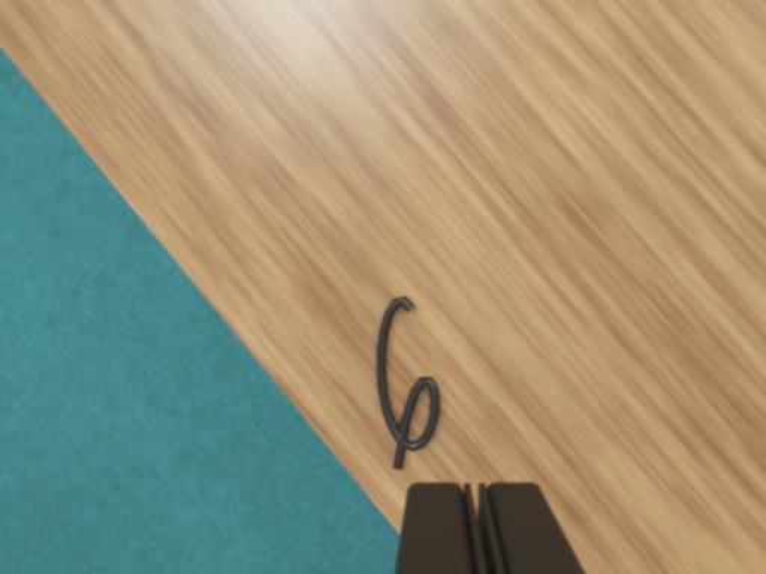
The distance from the gripper fingertips to the spot at x=268, y=214 is what? Reply in plain English. Answer: Distance is 34.8 cm.
The distance from the gripper fingertips to the spot at x=302, y=189 is what? Reply in plain English. Answer: Distance is 33.8 cm.
The distance from the gripper fingertips to the spot at x=495, y=271 is what? Reply in plain English. Answer: Distance is 30.0 cm.
